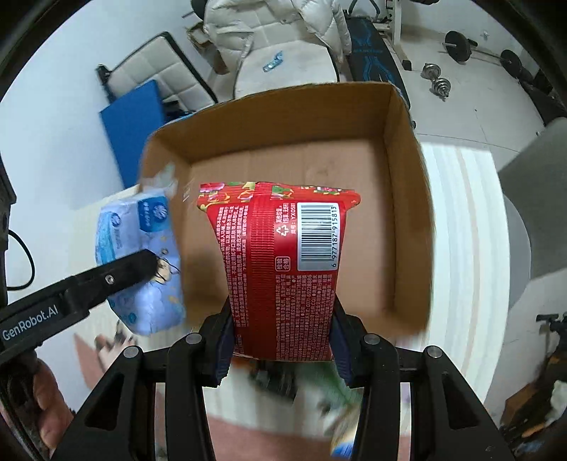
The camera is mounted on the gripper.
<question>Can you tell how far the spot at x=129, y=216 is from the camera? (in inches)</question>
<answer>I'd say 5.1 inches.</answer>
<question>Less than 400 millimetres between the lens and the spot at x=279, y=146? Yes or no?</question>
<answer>yes</answer>
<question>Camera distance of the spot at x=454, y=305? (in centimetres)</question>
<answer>I'd estimate 21.9 centimetres.</answer>
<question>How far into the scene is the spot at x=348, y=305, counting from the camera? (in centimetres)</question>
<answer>About 25.9 centimetres.</answer>
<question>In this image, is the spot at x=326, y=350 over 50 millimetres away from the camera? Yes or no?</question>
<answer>yes</answer>
